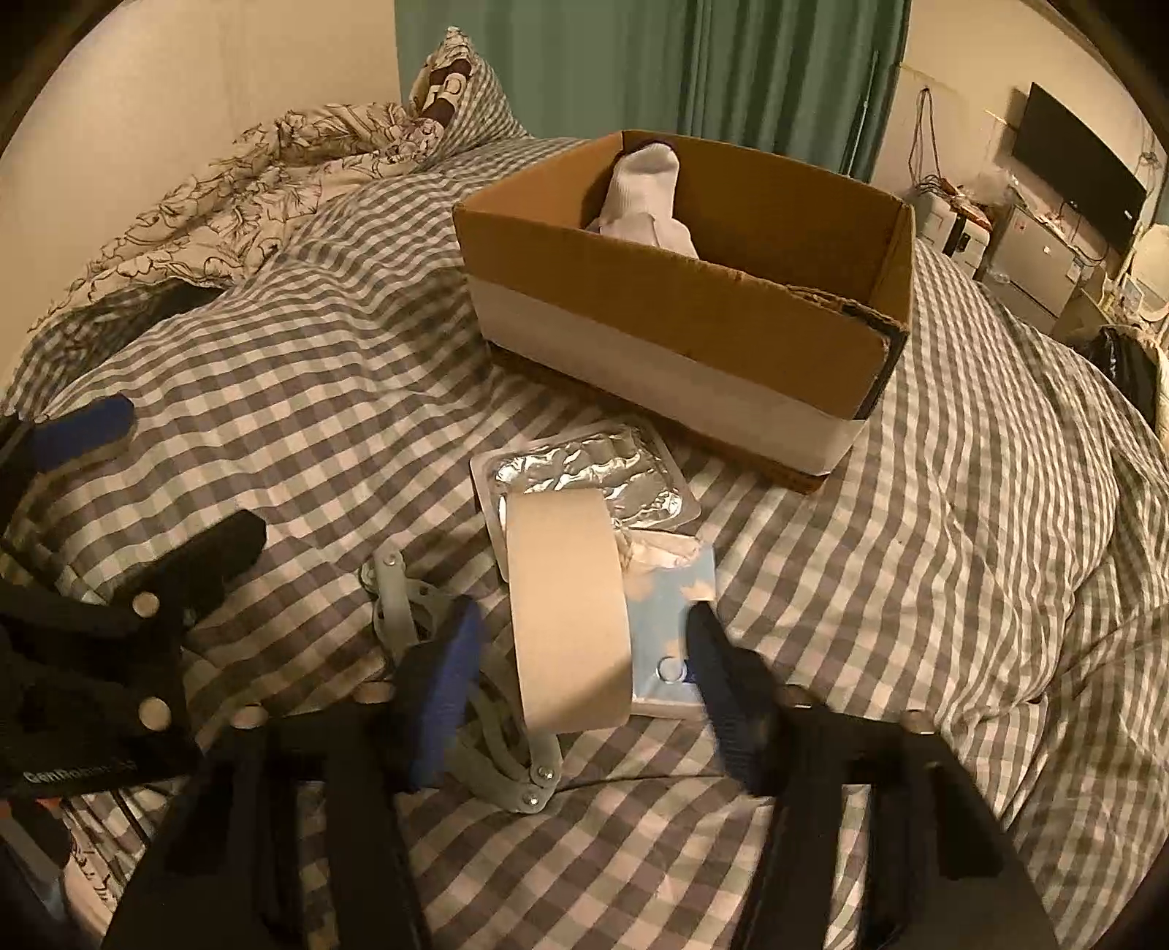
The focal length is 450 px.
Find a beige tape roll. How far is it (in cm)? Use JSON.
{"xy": [570, 621], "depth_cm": 11.3}
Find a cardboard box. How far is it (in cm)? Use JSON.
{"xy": [768, 344], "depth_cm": 15.5}
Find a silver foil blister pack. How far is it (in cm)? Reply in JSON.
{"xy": [622, 460], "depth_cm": 21.9}
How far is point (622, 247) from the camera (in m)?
0.156
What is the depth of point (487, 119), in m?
0.524
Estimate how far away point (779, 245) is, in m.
0.272
